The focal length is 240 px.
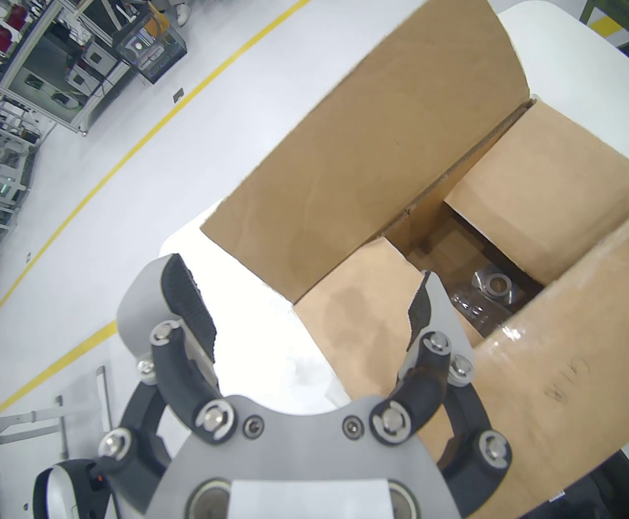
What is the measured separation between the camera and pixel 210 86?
1.71 metres

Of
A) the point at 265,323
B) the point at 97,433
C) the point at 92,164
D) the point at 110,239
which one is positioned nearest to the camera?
the point at 265,323

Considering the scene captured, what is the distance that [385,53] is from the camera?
0.574 ft

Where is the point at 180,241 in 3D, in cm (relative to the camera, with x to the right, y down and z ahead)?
(-31.4, -5.0, 58.0)

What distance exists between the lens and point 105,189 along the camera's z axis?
2.01 meters

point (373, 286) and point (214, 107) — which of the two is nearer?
point (373, 286)

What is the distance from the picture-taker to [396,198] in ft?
0.71

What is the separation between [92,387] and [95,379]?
69 mm

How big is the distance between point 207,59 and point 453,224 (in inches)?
94.91

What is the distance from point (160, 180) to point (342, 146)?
1.92m

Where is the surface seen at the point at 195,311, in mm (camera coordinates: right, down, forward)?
(-46, 21, 98)

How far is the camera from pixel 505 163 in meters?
0.21

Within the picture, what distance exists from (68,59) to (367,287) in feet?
12.56

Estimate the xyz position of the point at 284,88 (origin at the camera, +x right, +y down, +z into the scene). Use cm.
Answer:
(-13.2, -105.6, 139.8)

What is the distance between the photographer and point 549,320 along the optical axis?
15.6cm

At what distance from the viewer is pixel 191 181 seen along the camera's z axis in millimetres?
1540

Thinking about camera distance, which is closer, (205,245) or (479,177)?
(479,177)

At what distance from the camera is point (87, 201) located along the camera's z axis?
211.2cm

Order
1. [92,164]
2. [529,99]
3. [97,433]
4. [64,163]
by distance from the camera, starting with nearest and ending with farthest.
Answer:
[529,99] < [97,433] < [92,164] < [64,163]

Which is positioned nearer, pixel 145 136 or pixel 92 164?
pixel 145 136

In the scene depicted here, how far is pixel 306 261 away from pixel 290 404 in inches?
11.49

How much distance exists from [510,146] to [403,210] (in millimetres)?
114

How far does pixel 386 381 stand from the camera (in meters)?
0.19
